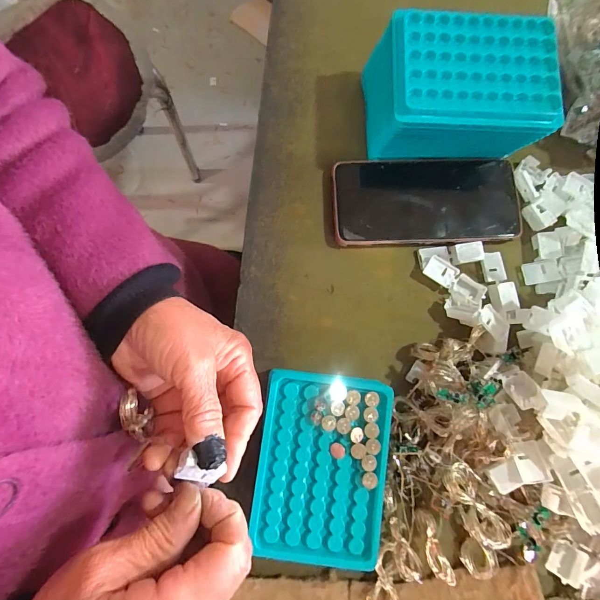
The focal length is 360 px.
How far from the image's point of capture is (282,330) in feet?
1.04

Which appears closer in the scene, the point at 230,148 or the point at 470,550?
the point at 470,550

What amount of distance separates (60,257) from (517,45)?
1.200ft

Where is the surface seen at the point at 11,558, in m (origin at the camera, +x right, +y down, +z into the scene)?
(-0.154, 0.138, 0.193)

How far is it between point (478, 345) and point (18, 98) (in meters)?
0.39

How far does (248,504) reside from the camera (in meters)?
0.28

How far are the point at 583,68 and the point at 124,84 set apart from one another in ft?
1.97

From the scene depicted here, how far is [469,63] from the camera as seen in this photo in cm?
27.5

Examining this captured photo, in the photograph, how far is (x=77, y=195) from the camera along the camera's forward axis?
0.776 ft

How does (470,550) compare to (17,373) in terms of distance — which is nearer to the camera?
(17,373)

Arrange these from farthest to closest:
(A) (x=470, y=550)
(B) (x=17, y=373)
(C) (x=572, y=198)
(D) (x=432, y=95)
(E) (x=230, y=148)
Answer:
(E) (x=230, y=148), (C) (x=572, y=198), (A) (x=470, y=550), (D) (x=432, y=95), (B) (x=17, y=373)

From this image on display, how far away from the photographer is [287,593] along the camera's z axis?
28.6 centimetres

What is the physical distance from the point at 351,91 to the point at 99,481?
386 millimetres

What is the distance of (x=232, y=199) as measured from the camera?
3.404 ft

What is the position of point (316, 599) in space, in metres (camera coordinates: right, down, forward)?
(0.012, 0.225, 0.283)

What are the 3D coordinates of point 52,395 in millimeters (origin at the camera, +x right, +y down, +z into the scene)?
(-138, 53, 199)

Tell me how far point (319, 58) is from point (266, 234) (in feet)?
0.61

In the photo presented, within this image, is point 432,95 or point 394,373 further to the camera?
point 394,373

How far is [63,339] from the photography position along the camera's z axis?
0.20 metres

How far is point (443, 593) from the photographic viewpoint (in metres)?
0.29

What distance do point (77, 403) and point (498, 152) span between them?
1.243 ft

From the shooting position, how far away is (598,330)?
0.28m

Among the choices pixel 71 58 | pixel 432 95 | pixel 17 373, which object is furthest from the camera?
pixel 71 58
